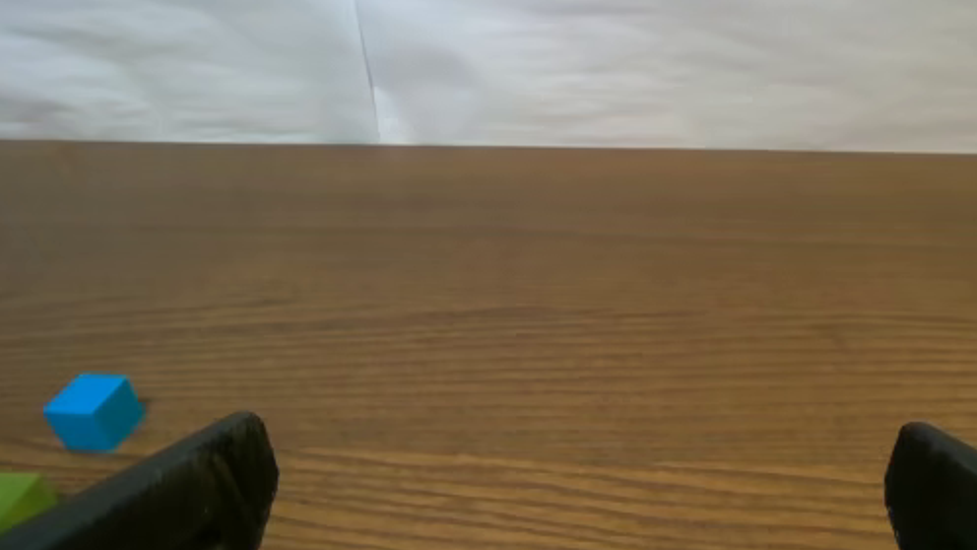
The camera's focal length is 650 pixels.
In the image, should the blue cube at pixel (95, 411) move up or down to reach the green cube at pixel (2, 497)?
Down
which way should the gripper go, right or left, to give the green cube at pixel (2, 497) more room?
Right
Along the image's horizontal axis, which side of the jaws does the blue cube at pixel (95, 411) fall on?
Left
